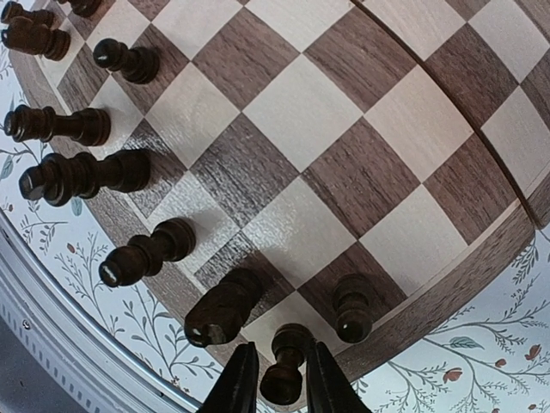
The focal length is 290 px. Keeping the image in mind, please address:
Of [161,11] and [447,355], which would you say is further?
[447,355]

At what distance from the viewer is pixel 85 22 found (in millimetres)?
108

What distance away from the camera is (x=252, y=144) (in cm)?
10.1

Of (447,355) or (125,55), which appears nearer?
(125,55)

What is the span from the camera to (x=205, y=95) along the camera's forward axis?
10.2 centimetres

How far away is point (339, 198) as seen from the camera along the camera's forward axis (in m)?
0.098

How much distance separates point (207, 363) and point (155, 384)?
0.177 feet

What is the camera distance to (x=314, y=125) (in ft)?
0.315

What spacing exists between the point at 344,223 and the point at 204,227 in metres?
0.052

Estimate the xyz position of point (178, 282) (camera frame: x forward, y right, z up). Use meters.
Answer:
(0.117, -0.042, -0.033)

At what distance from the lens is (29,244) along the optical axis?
172 millimetres

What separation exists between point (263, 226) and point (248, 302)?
0.090ft

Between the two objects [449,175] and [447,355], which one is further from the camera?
[447,355]

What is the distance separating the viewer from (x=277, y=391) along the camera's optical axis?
81 mm

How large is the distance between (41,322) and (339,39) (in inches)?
11.52

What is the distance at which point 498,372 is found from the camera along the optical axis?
0.119 metres

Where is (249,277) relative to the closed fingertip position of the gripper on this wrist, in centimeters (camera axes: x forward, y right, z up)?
(1.2, -1.1, 2.6)

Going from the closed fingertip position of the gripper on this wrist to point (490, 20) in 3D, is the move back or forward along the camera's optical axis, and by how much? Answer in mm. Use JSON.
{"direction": "back", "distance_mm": 18}

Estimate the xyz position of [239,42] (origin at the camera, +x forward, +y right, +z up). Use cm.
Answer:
(9.6, -1.4, 6.0)

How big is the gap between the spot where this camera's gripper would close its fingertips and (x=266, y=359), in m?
0.026

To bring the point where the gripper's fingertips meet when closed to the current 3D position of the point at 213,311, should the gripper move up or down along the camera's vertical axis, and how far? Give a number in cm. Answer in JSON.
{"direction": "up", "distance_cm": 2.1}

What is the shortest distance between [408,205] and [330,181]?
0.094 feet

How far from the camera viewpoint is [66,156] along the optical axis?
12.1 cm

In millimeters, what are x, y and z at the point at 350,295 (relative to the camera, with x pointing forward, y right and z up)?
(92, 24, -30)

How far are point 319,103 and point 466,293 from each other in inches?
3.55
